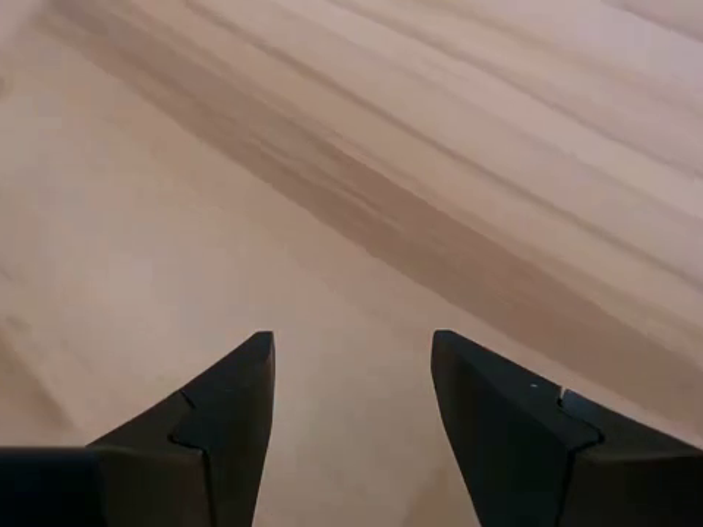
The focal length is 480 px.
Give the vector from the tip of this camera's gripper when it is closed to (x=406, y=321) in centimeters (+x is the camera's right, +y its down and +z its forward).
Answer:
(1.6, 0.1, 5.4)

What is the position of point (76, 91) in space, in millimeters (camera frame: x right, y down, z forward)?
(-125, -79, 206)

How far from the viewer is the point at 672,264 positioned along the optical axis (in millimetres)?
166

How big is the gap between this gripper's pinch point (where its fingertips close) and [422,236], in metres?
0.075

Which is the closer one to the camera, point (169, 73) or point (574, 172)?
point (574, 172)

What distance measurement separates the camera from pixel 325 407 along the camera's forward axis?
0.156 meters

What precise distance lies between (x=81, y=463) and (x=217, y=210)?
0.516ft

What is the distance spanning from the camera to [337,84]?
0.199 meters

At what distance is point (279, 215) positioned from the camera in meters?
0.180

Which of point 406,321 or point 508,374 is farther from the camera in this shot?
point 406,321

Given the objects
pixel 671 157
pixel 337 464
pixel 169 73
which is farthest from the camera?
pixel 169 73

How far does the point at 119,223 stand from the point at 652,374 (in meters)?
0.196

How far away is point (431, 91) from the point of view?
0.195m

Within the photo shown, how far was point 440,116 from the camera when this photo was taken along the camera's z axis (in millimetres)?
191

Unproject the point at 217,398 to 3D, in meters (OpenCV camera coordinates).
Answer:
(-0.020, 0.020, 0.069)

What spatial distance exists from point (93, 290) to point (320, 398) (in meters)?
0.096

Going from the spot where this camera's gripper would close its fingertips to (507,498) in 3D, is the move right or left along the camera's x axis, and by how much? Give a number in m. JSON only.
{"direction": "right", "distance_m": 0.023}

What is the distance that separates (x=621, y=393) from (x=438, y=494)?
0.065 metres

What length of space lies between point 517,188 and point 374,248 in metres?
0.057

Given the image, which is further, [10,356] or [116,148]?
[116,148]

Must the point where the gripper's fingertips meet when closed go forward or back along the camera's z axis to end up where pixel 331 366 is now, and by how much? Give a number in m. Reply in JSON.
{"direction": "forward", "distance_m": 0.050}

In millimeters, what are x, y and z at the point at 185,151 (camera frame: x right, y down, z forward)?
(-69, -46, 192)

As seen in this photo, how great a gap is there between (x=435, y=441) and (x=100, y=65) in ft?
0.702

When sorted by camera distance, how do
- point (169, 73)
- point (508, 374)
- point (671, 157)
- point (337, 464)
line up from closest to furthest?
point (508, 374) < point (337, 464) < point (671, 157) < point (169, 73)

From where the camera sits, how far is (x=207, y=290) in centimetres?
17.1

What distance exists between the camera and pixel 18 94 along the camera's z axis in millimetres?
207

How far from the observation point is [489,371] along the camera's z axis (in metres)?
0.085
